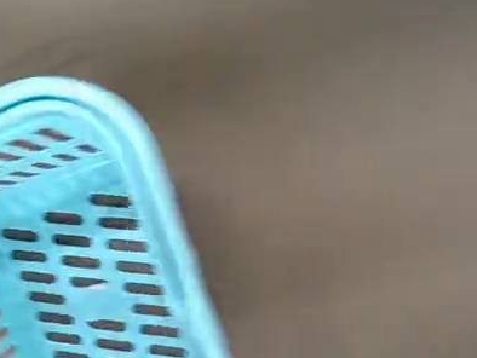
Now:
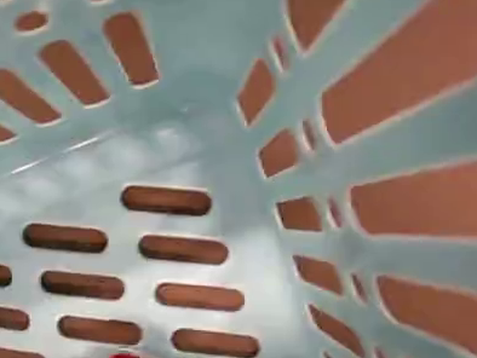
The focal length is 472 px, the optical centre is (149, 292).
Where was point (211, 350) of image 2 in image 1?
[146, 272]
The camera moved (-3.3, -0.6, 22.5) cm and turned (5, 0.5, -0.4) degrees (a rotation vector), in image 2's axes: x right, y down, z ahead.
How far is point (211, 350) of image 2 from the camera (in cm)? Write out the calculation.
In image 1: (146, 272)
Lens distortion: small
Corrected for the turn = (146, 272) rotated by (-5, -0.5, 0.4) degrees = (142, 313)
Disparity in x = 142 − 211 = -69 px
Pixels from centre = 142 − 149 = -7 px
Depth = (focal length × move right − pixels from centre × move ahead) / disparity = (472 × (-3.3) − (-7) × 22.5) / (-69) = (-1557.6 − (-157.5)) / (-69) = -1400.1 / (-69) = 20.3 cm
